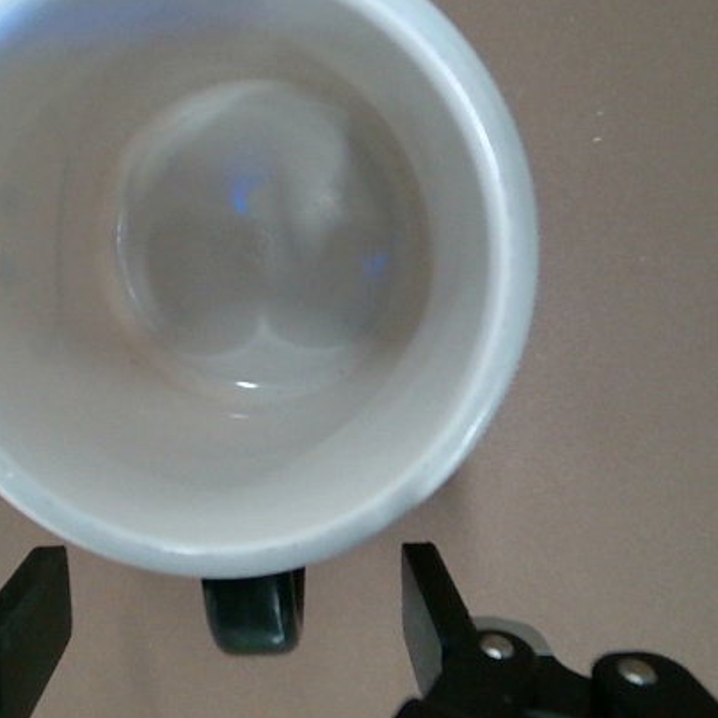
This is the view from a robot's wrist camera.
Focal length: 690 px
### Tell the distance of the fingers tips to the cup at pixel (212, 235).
approx. 8.3 cm

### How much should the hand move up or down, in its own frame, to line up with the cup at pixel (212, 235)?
up: 7.8 cm

